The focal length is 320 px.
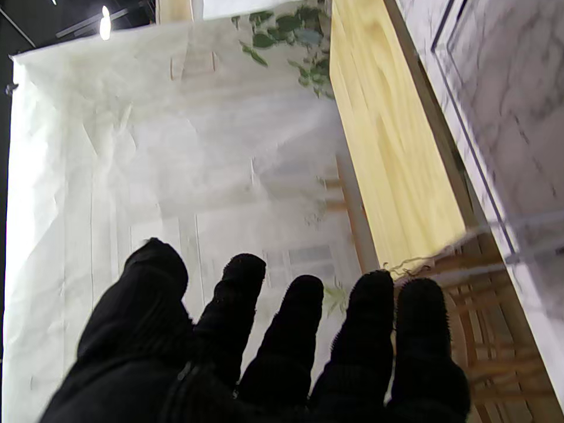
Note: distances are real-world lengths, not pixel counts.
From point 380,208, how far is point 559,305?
9.61 inches

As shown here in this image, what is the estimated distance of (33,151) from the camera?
2.807 ft

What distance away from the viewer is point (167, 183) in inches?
30.63

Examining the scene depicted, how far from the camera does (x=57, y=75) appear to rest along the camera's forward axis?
0.95 m

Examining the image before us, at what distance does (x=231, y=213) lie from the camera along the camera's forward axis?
0.75 m

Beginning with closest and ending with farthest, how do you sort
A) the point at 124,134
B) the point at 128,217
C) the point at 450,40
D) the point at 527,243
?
the point at 527,243
the point at 450,40
the point at 128,217
the point at 124,134

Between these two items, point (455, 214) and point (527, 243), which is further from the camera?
point (527, 243)

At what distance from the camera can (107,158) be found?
32.09 inches

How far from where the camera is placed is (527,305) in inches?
17.79

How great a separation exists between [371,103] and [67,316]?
2.573ft

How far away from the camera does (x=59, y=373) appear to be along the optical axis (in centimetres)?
66.7

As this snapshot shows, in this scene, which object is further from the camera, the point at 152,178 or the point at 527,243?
the point at 152,178

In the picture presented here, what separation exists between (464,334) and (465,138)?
43.9 centimetres

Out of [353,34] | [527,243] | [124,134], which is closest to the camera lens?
[353,34]

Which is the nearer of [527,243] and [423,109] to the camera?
[423,109]

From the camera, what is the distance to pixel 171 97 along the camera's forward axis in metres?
0.88

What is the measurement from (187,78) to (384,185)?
2.485ft

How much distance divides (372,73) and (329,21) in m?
0.80

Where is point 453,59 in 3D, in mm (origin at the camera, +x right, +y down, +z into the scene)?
(262, -233, 525)

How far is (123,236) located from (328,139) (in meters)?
0.56

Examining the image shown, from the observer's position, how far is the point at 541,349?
0.43m

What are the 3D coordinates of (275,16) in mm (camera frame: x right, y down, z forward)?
(-24, -594, 1005)

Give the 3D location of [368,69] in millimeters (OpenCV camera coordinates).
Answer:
(82, -137, 323)
